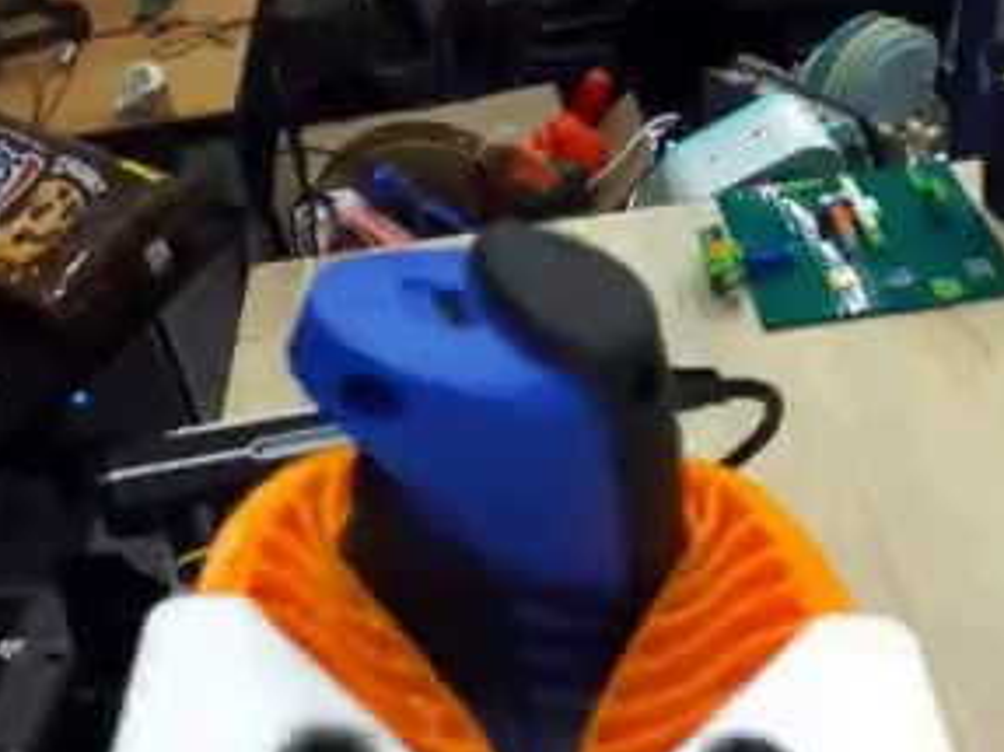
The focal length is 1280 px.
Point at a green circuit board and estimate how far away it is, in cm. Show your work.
Position in the image: (925, 264)
Opposite edges: (745, 260), (991, 227)
Span in pixels = √((991 - 745)² + (260 - 227)²) = 248 px
Real span ≈ 16.4 cm
Depth = focal length × real span / span in pixels = 1280 × 16.4 / 248 = 84.6 cm
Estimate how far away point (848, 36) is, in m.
1.19
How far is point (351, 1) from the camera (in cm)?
251.0
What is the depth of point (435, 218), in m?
1.11
